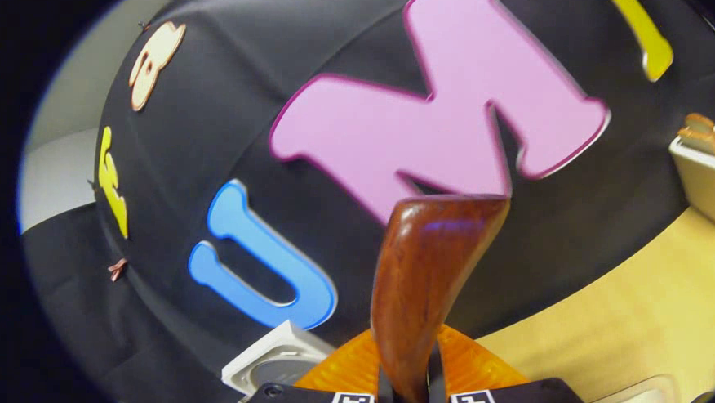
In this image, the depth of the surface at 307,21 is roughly 25 centimeters.
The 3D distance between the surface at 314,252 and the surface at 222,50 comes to 38 centimeters.
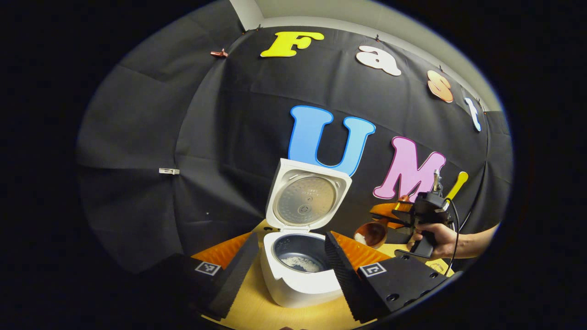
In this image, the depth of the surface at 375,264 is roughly 6 centimeters.
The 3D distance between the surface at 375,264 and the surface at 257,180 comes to 60 centimeters.
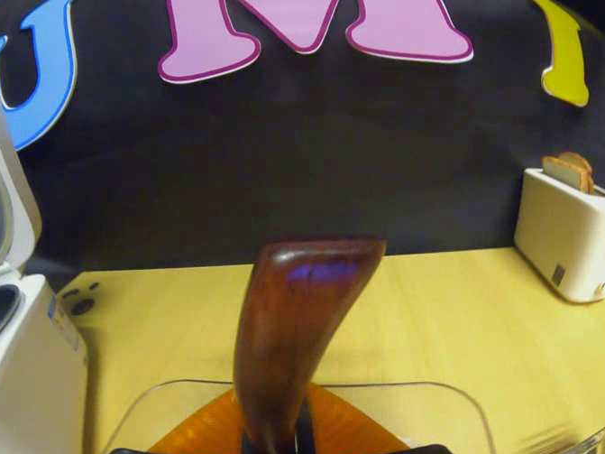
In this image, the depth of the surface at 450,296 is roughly 35 centimeters.
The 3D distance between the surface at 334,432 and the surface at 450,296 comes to 33 centimeters.
